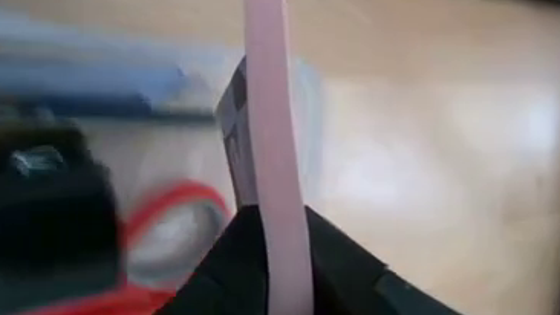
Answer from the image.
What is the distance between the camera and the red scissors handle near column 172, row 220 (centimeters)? 18.9
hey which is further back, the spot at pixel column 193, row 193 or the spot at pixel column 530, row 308 spot at pixel column 530, row 308
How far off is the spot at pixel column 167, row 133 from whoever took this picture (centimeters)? 18.2
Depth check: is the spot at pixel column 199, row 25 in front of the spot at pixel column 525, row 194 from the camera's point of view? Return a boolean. true
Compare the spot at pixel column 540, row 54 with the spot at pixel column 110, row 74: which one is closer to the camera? spot at pixel column 110, row 74
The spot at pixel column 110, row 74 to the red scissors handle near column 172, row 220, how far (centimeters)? 6.0
